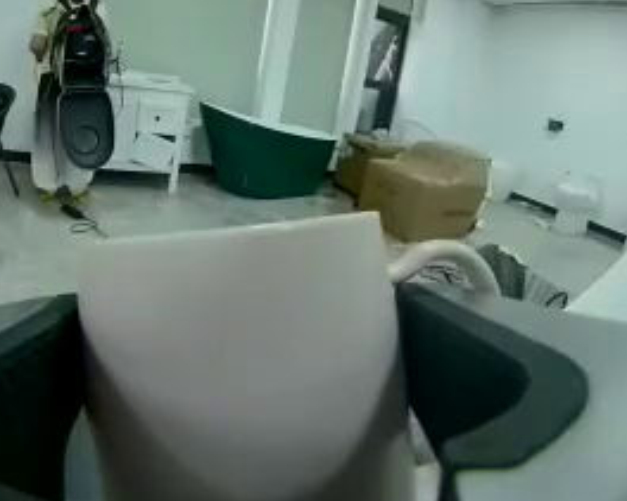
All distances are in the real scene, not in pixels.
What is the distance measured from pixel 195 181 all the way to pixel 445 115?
3271 mm

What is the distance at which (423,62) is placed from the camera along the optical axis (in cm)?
380.1

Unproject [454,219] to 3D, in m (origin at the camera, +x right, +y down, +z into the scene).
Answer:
(1.075, -0.195, 2.785)

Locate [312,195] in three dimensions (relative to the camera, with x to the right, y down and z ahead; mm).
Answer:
(-3, -458, 3104)

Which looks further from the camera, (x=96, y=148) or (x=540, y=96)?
(x=540, y=96)

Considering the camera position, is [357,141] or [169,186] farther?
[357,141]

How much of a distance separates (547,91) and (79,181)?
490.4 centimetres

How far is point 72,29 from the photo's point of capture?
1.277m

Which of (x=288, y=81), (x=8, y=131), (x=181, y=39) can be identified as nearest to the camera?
(x=8, y=131)

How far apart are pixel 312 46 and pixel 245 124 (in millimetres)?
1359

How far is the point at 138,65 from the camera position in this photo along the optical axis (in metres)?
2.299

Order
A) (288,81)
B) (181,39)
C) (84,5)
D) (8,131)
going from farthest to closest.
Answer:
(288,81) → (181,39) → (8,131) → (84,5)

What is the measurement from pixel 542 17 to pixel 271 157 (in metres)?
3.890

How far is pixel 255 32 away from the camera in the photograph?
2.685m

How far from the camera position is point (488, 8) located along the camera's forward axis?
400.4 centimetres

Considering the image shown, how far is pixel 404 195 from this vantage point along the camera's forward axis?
2.591 metres

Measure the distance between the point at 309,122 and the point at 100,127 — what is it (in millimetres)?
2270

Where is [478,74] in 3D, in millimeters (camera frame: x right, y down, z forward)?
(2330, -2186, 4387)

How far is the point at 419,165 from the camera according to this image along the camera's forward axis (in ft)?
9.090

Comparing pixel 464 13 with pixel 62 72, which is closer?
pixel 62 72

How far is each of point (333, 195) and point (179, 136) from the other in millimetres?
1477

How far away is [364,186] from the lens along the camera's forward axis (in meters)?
2.890

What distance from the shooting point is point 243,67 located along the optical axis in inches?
109.91
